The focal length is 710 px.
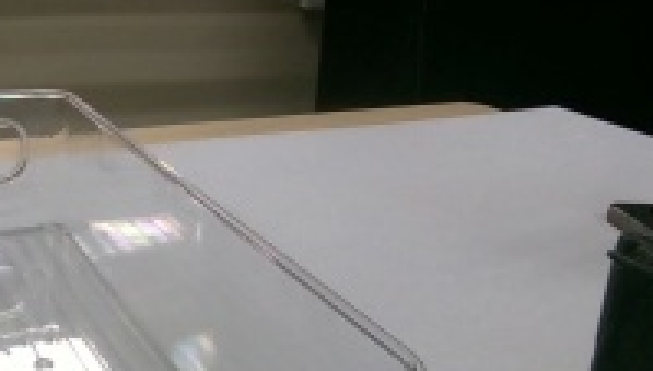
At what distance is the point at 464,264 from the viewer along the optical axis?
0.401 m

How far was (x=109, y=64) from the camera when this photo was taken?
166.6cm

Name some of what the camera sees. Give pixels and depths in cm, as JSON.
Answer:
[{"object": "bin", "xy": [149, 369], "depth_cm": 26.3}]

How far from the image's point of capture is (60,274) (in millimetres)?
316

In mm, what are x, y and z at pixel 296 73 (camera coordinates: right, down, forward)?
(-92, -320, 2087)

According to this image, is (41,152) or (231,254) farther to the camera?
(41,152)

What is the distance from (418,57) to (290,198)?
4.298 feet

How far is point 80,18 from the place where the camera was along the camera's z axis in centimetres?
157.3

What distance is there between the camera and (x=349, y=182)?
49.8 cm

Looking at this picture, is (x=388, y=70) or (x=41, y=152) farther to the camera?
(x=388, y=70)

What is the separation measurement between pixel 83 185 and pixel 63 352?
0.089m

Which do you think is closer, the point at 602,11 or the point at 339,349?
the point at 339,349

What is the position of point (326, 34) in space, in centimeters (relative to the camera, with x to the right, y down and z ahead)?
(-0.7, -32.7, 159.2)

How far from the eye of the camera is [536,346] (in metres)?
0.331

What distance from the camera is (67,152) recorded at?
333mm

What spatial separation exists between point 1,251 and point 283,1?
1719 millimetres

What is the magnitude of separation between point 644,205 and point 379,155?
176 mm

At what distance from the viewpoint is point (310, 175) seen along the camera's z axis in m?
0.496
